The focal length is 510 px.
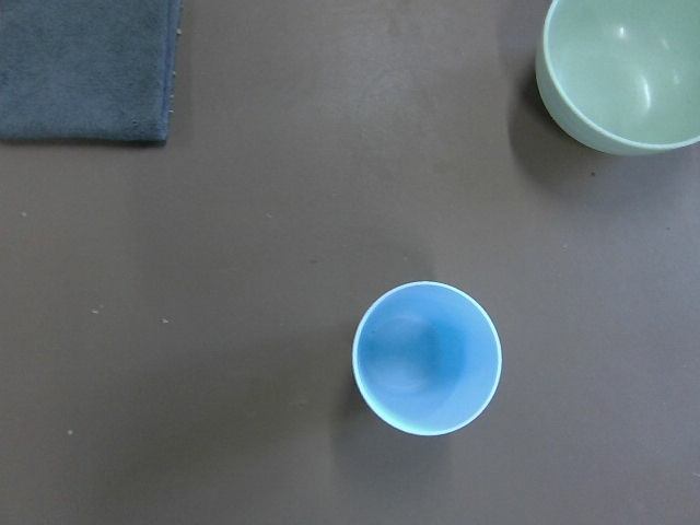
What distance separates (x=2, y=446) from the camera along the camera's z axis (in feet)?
1.04

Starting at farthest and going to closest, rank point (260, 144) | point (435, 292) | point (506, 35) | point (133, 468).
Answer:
point (506, 35), point (260, 144), point (133, 468), point (435, 292)

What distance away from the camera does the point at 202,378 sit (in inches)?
13.01

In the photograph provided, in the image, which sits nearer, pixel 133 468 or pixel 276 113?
pixel 133 468

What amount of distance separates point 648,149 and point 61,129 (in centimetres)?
38.1

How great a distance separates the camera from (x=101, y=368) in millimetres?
329

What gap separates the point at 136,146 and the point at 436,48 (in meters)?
0.23

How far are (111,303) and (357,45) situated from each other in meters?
0.25

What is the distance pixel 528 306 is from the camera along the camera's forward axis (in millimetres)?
349

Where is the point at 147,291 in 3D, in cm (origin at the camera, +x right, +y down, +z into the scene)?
(-13.6, 2.0, 33.8)

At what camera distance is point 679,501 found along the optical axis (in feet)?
1.09

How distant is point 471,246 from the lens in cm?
35.4

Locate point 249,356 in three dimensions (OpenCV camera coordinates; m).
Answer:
(-0.067, 0.063, 0.334)

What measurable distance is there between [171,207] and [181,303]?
0.07m

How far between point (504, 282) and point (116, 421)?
27.3 centimetres

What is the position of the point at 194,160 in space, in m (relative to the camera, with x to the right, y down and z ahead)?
(-0.110, -0.071, 0.354)

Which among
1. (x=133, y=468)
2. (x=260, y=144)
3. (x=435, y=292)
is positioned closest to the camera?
(x=435, y=292)

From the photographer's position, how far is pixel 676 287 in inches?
14.01

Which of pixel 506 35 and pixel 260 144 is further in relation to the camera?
pixel 506 35

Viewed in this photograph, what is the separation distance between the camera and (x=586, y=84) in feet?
1.22

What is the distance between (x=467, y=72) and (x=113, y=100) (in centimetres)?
25.3

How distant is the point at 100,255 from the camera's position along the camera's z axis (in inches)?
13.40

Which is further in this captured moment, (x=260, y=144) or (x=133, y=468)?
(x=260, y=144)
